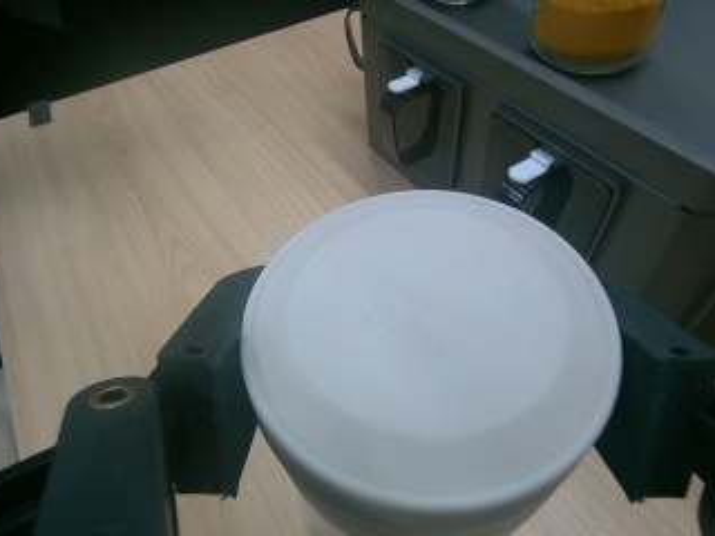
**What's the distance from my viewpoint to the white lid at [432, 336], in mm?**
76

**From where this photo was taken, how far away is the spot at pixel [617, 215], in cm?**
28.4

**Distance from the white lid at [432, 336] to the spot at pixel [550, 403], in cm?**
1.9

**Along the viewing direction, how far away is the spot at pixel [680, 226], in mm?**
255

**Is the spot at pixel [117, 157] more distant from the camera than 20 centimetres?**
Yes

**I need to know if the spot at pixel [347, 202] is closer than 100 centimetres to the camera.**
Yes

